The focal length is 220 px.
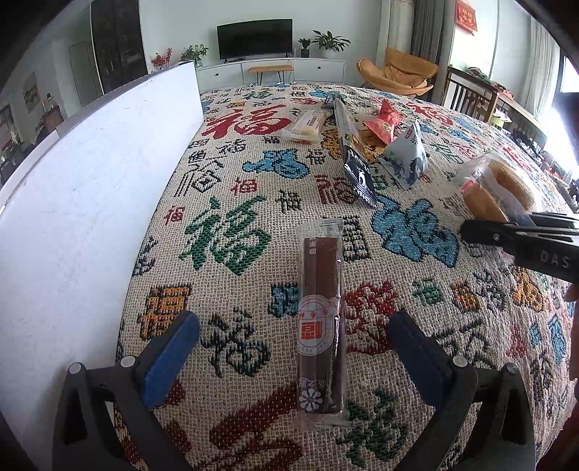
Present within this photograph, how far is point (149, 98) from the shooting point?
0.411ft

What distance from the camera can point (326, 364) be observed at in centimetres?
7.7

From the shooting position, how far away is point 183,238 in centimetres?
14.4

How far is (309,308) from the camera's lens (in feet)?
0.298

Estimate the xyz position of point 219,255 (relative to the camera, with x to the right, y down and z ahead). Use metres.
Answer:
(-0.046, 0.004, 0.136)

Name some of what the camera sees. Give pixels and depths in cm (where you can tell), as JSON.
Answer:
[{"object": "long brown snack bar", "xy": [320, 315], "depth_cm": 8.8}, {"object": "orange chair", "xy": [402, 73], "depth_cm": 148.4}, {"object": "white box", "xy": [90, 202]}, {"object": "woven tablecloth", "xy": [224, 238], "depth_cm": 14.5}]

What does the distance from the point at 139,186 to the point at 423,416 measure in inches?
9.21

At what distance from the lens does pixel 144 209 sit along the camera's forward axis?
0.469 ft

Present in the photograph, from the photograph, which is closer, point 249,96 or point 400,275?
point 400,275

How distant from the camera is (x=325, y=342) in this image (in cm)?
8.1

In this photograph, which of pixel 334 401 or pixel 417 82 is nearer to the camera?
pixel 334 401

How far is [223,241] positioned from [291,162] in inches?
4.15

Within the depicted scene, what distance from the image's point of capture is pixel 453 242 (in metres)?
0.143

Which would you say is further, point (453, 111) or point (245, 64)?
point (245, 64)

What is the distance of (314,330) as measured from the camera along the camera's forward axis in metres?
0.085

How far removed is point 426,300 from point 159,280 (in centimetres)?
16.7

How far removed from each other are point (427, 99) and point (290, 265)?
2732 mm

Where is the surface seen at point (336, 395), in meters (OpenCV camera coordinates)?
(0.017, 0.057, 0.072)
